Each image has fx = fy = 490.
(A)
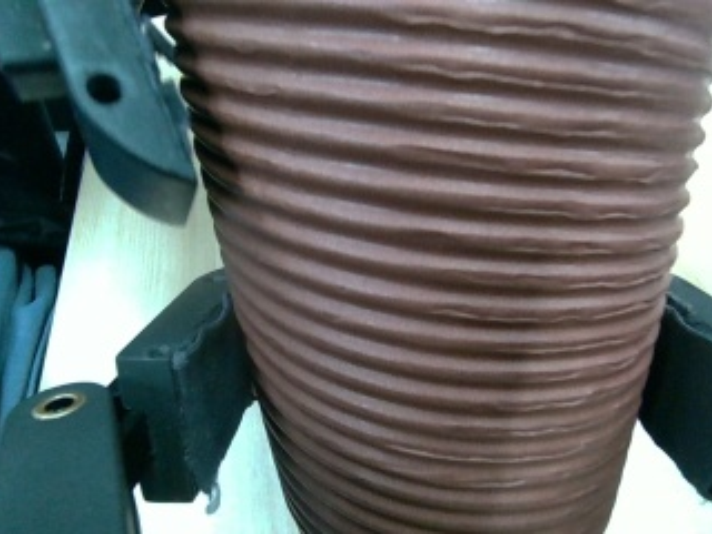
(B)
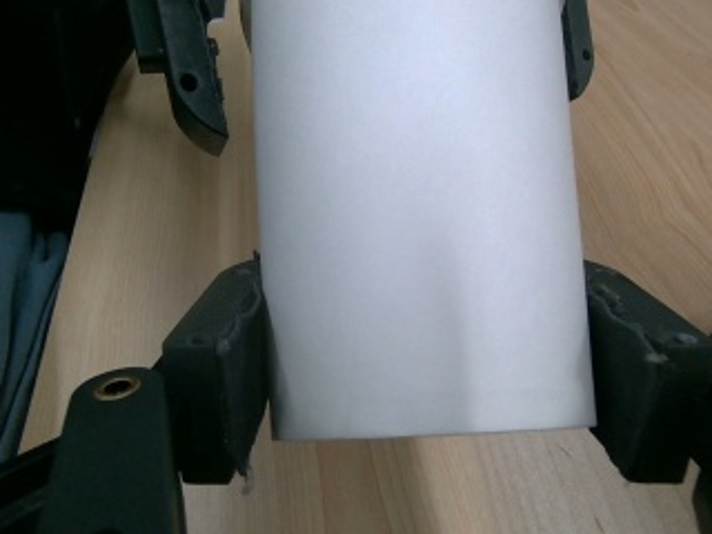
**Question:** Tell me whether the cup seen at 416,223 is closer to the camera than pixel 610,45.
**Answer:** Yes

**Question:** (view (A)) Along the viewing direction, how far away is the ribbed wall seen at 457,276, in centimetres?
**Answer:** 5.2

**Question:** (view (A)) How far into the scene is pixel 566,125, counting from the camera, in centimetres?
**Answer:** 4.6

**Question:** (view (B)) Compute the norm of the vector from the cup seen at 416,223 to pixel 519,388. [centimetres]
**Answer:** 2.9

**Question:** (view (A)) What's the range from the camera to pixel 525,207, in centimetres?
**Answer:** 4.9

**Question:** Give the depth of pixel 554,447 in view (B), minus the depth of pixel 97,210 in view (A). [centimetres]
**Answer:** -10.3

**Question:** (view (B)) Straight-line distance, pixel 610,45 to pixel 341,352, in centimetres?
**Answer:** 36.3

